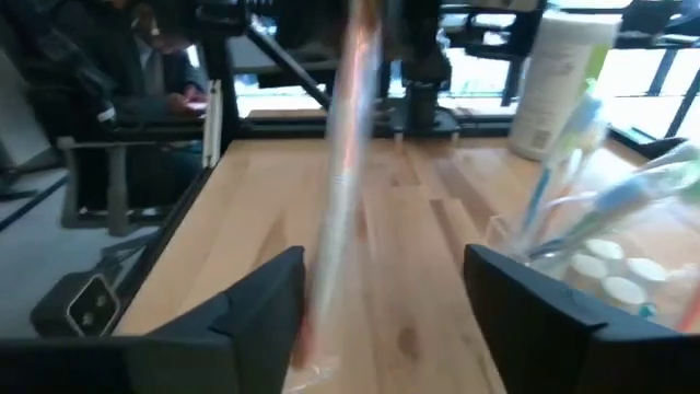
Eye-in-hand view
- distance from camera to the spot at pixel 143,253 (mm): 380
- the spot at pixel 58,19 to the spot at pixel 85,174 straight line (mm): 436
- 3D distance between the spot at pixel 229,181 and the spot at pixel 85,252 (mm): 1495
- the spot at pixel 229,181 depth estimate (mm): 520
- the spot at pixel 85,252 depth estimate (mm): 1572
- closer to viewer the spot at pixel 70,261 vs the spot at pixel 58,19: spot at pixel 58,19
